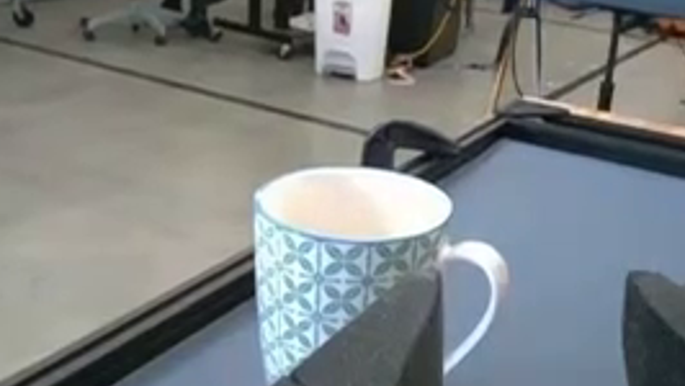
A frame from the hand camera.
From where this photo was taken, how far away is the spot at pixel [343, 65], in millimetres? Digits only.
3681
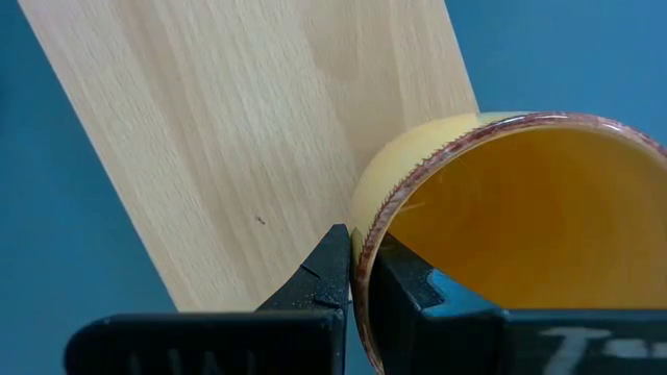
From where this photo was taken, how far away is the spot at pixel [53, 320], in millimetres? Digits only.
243
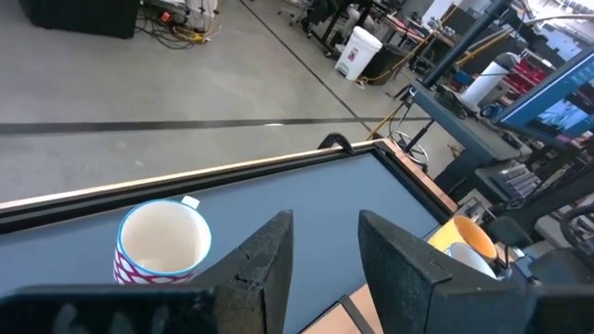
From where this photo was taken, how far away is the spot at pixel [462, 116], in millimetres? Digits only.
1114
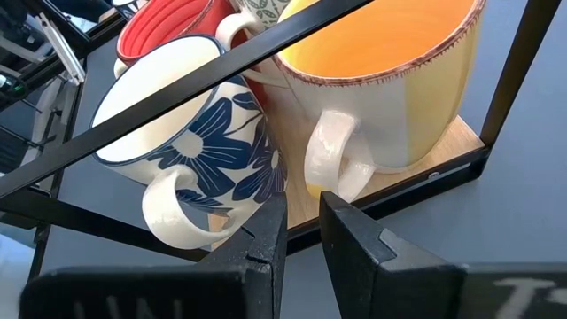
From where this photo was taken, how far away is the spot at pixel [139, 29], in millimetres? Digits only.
222
